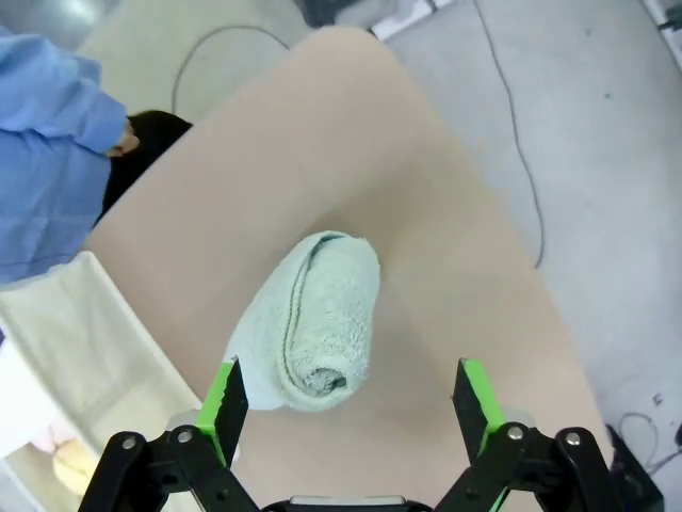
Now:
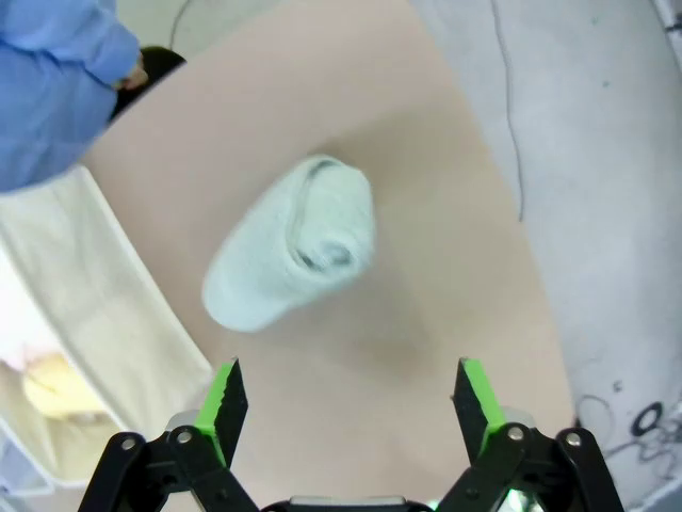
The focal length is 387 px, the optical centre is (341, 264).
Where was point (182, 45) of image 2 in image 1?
[185, 108]
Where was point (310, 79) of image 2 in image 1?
[306, 149]
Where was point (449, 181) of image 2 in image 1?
[462, 239]
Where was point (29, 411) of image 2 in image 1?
[61, 490]
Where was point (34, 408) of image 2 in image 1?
[67, 488]
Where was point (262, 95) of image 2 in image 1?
[260, 170]
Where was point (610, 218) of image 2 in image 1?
[630, 231]
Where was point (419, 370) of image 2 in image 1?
[450, 431]
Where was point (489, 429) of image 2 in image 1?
on the gripper
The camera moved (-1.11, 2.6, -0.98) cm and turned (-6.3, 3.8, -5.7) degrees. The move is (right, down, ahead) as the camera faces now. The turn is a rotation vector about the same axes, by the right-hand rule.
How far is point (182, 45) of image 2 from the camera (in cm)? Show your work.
Same point in image 1: (185, 108)
Lens distortion: too large to triangulate
Depth ≈ 110.3 cm
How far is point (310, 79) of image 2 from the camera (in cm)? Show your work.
Same point in image 1: (306, 149)
Lens distortion: too large to triangulate
Depth ≈ 30.3 cm
